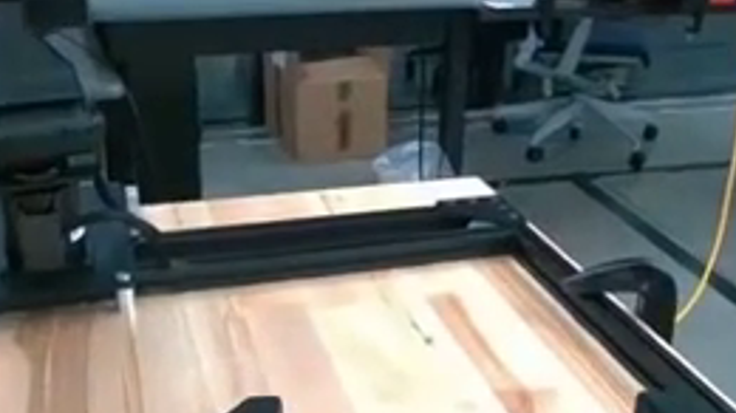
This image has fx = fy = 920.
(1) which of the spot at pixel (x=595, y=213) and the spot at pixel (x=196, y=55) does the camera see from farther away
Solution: I'd go with the spot at pixel (x=595, y=213).
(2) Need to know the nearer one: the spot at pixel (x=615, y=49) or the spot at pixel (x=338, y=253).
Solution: I'd say the spot at pixel (x=338, y=253).
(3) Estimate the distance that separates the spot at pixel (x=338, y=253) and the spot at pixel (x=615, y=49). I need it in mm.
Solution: roughly 3003 mm
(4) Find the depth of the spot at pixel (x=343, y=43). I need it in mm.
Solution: The camera is 1072 mm from the spot at pixel (x=343, y=43).
